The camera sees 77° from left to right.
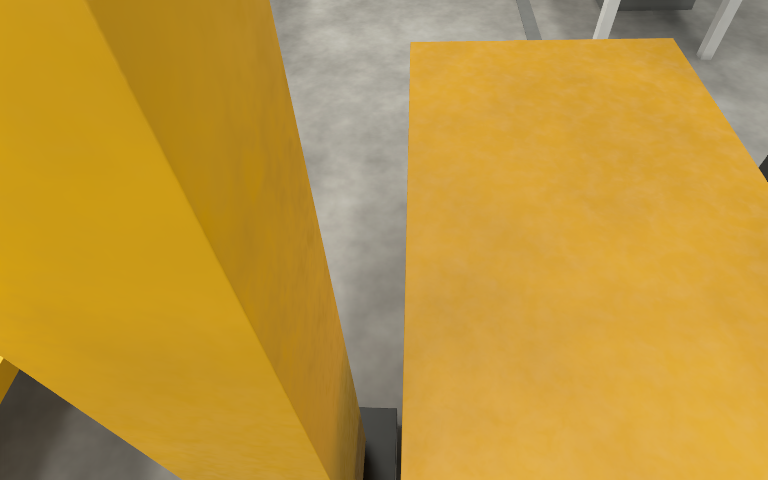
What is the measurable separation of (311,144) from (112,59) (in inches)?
100.40

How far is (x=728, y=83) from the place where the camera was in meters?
2.943

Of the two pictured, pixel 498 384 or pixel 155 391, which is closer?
pixel 155 391

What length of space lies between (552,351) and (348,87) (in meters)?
2.450

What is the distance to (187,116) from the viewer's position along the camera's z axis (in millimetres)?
314

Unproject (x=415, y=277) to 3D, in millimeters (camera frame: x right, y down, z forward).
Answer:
(77, 92, 1176)

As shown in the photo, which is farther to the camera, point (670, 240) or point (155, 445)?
point (670, 240)

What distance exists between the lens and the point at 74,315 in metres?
0.444

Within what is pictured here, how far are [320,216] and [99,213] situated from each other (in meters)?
2.053

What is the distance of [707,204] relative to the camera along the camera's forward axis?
128.8cm

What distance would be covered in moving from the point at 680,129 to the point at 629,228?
1.593 ft

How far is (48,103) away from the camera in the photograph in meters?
0.260

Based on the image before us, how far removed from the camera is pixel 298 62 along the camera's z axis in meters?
3.295

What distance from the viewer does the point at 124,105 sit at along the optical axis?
0.850 ft

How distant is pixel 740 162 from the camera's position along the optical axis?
4.545ft

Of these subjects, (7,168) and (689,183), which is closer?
(7,168)

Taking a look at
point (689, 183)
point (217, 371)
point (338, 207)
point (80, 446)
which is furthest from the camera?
point (338, 207)

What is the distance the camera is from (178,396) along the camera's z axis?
0.592m

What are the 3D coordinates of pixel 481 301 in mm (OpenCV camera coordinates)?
(228, 144, 1125)

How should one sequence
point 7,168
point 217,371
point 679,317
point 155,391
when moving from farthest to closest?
point 679,317
point 155,391
point 217,371
point 7,168

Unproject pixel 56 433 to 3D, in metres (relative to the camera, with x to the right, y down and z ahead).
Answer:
(-1.193, 0.705, 1.749)

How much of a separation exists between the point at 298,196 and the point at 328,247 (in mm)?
1639

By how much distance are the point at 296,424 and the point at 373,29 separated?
11.179 ft
